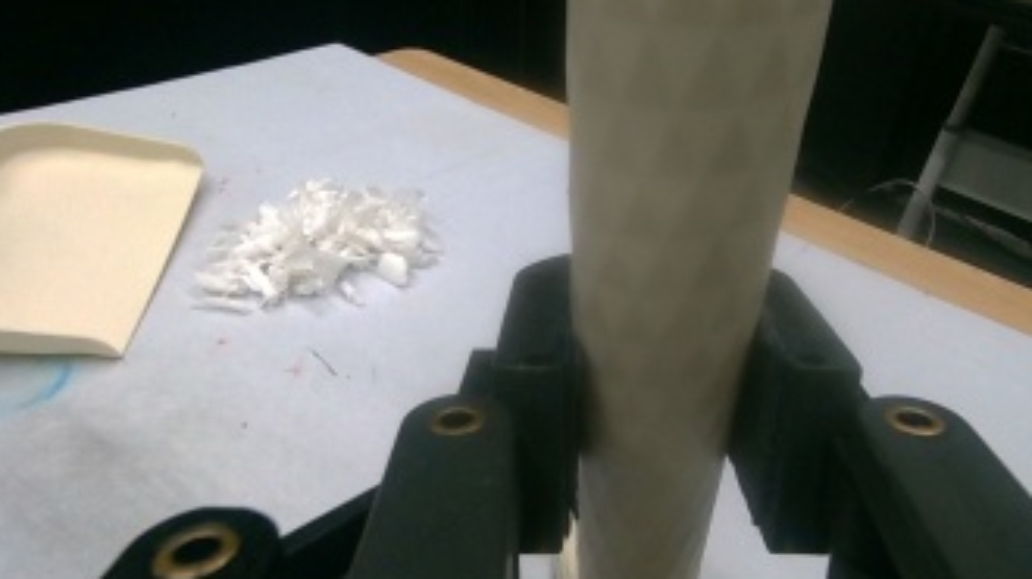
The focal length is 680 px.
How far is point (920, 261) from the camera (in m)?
0.494
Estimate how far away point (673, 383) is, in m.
0.083
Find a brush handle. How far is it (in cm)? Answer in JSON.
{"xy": [683, 233], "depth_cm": 7.1}
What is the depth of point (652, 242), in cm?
7.2
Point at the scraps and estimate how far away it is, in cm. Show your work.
Pixel: (314, 242)
Endpoints: (210, 257), (426, 221)
Apparent span = sqrt((426 - 210)**2 + (257 - 221)**2) = 219 px
True span ~ 12.3 cm
Depth = focal length * true span / apparent span = 680 * 12.3 / 219 = 38.2 cm
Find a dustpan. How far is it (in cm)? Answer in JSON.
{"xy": [48, 239], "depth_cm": 37.5}
